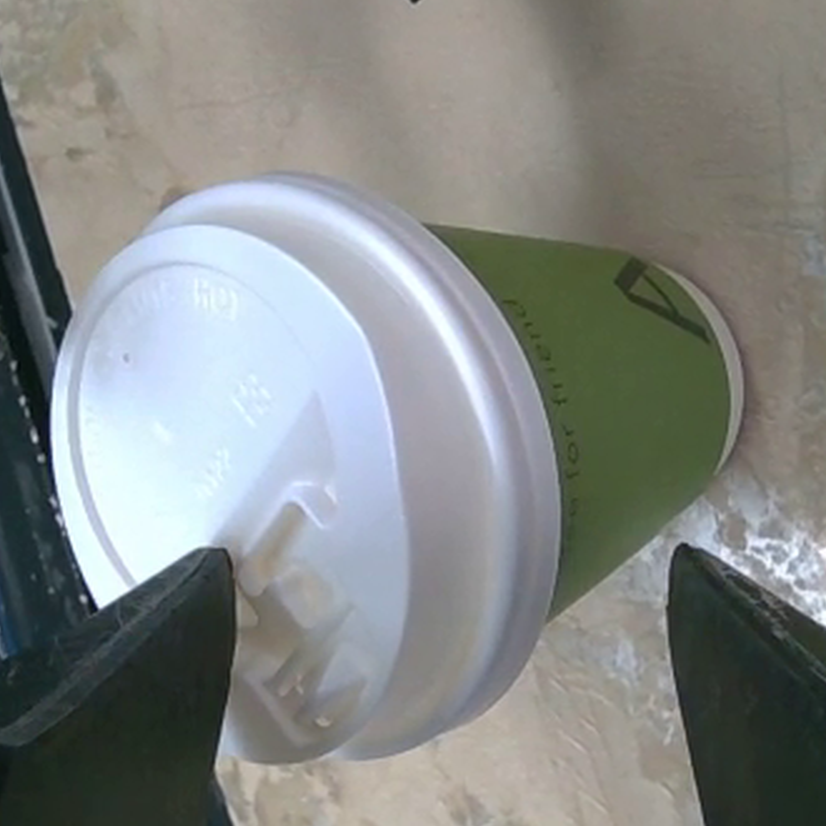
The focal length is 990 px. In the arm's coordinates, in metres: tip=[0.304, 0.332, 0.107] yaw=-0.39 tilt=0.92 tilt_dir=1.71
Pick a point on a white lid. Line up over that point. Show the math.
White lid: pixel (296, 391)
Spot straight below the gripper: (453, 569)
Error right in the picture ~ -0.007 m
Error up in the picture ~ 0.027 m
Picture right, in the arm's axes = (cos(yaw), sin(yaw)) = (cos(-0.39), sin(-0.39)) = (0.925, -0.380)
Picture up, in the arm's axes = (-sin(yaw), cos(yaw)) = (0.380, 0.925)
Move = error right * picture right + error up * picture up = -0.007 * (0.925, -0.380) + 0.027 * (0.380, 0.925) = (0.004, 0.028) m
Goal = tip + move = (0.304, 0.332) + (0.004, 0.028) = (0.308, 0.360) m
Length of the move = sqrt(0.004**2 + 0.028**2) = 0.028 m
Already lined up (within 0.02 m)? 0.028 >= 0.02, so no
